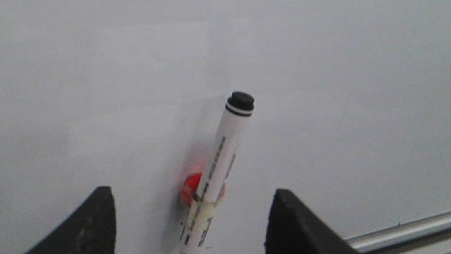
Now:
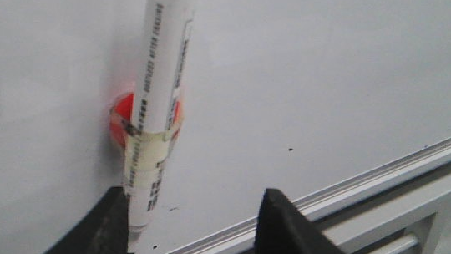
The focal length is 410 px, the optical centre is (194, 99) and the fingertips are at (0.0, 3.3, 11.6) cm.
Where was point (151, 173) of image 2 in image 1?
[204, 224]
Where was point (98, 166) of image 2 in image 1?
[169, 214]
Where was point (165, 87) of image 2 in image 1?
[220, 177]
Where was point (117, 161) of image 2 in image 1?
[182, 212]
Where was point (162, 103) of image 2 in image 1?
[217, 186]
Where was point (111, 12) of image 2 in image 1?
[194, 130]
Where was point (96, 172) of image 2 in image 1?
[167, 217]
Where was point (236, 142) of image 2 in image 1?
[258, 209]
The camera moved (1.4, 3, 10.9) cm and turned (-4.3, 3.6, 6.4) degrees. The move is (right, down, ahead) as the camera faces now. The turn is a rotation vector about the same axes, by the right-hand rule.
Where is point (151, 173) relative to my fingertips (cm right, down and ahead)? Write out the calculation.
Match in image 1: (204, 224)
Lens distortion: small
Corrected for the turn = (204, 224) rotated by (4.3, -3.6, -6.4) degrees = (190, 191)
Shift in x = 190 - 151 = 39 px
Pixels from centre = 190 - 194 = -4 px
Depth = (focal length · move right - pixels from centre · move ahead) / shift = (410 · 1.4 - (-4) · 10.9) / 39 = (574 - (-43.6)) / 39 = 617.6 / 39 = 15.8 cm
Right of the camera = (x - centre x) · depth / focal length = (151 - 194) · 15.8 / 410 = -1.7 cm
Down from the camera = (y - centre y) · depth / focal length = (173 - 99) · 15.8 / 410 = 2.9 cm
Offset = (right, down, depth) - fingertips = (-1.7, 2.9, 15.8) - (0.0, 3.3, 11.6) = (-1.7, -0.4, 4.2) cm
If I closed now, would that point be between the fingertips? no
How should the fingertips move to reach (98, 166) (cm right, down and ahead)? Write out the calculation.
Match in image 1: (169, 214)
Lens distortion: small
Corrected for the turn = (169, 214) rotated by (4.3, -3.6, -6.4) degrees = (155, 185)
Shift in x = 155 - 98 = 57 px
Pixels from centre = 155 - 194 = -39 px
Depth = (focal length · move right - pixels from centre · move ahead) / shift = (410 · 1.4 - (-39) · 10.9) / 57 = (574 - (-425.1)) / 57 = 999.1 / 57 = 17.5 cm
Right of the camera = (x - centre x) · depth / focal length = (98 - 194) · 17.5 / 410 = -4.1 cm
Down from the camera = (y - centre y) · depth / focal length = (166 - 99) · 17.5 / 410 = 2.9 cm
Offset = (right, down, depth) - fingertips = (-4.1, 2.9, 17.5) - (0.0, 3.3, 11.6) = (-4.1, -0.4, 5.9) cm
If I closed now, would that point be between the fingertips? no
